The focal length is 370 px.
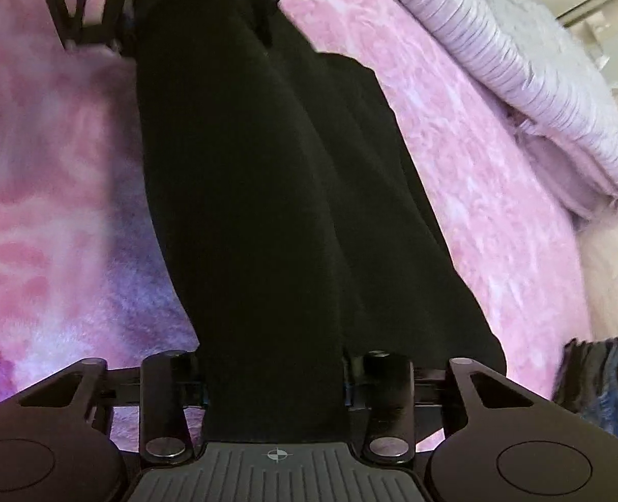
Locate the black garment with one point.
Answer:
(268, 200)

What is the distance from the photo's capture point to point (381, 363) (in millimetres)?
93

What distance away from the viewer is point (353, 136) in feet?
0.91

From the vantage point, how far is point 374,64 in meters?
0.41

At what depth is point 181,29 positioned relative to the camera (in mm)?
136

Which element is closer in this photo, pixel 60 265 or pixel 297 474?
pixel 297 474

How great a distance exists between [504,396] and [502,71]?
2.504 ft

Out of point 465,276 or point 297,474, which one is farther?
point 465,276

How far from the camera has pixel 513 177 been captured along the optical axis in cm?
63.4

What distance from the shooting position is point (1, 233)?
0.421ft

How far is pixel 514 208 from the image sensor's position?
579 millimetres

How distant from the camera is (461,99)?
22.45 inches

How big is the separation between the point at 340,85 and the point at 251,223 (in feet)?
0.79

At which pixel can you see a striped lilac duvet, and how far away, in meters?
(507, 47), 0.593 meters

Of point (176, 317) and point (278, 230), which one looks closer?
point (278, 230)

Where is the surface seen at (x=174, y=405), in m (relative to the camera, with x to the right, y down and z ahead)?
(-0.027, 0.032, 0.069)

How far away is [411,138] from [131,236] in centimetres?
33.3

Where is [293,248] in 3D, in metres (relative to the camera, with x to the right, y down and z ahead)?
(-0.005, -0.001, 0.110)

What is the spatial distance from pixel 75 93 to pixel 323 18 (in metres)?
0.32
